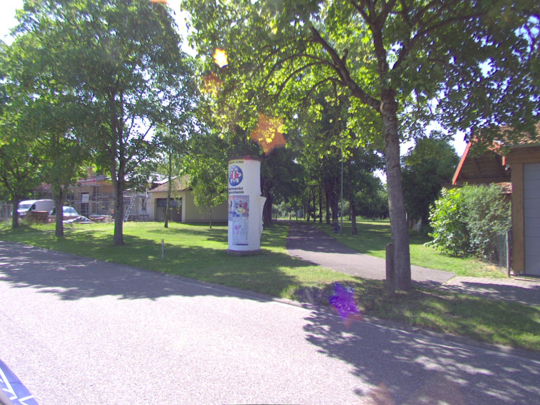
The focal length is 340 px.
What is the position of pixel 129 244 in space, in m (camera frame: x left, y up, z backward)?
(6.47, -1.88, -15.44)

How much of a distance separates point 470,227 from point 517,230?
126 inches

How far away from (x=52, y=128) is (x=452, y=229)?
13224 millimetres

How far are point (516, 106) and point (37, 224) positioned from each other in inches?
1155

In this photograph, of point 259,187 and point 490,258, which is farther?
point 259,187

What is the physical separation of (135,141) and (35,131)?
3456mm

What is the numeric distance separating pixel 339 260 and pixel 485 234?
14.2ft

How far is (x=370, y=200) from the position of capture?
2363 cm

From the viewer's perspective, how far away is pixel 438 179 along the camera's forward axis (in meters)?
20.1

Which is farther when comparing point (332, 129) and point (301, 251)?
point (301, 251)

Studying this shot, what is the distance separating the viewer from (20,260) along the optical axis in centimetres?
1072

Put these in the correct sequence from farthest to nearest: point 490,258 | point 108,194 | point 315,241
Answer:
point 108,194, point 315,241, point 490,258

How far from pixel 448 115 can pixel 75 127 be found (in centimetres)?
1080

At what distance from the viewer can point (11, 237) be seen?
807 inches

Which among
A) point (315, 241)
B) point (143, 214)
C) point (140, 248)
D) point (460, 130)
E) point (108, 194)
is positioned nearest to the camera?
point (460, 130)

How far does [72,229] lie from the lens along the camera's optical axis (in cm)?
2548

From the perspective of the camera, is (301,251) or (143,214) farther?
(143,214)

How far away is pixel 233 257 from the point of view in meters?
11.2

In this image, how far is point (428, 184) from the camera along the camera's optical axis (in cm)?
2083

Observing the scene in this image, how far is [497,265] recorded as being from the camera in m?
9.76

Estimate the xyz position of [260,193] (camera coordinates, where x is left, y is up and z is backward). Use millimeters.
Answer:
(351, 305, -11869)

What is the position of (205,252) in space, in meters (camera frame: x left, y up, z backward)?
(2.41, -1.81, -12.41)

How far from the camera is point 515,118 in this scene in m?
6.99
